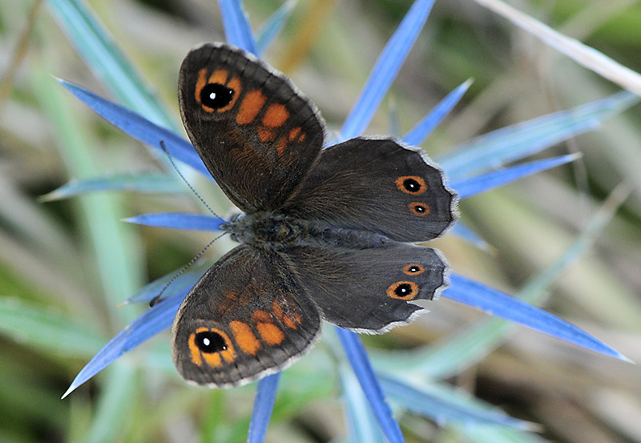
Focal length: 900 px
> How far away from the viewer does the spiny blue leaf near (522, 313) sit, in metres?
0.111 m
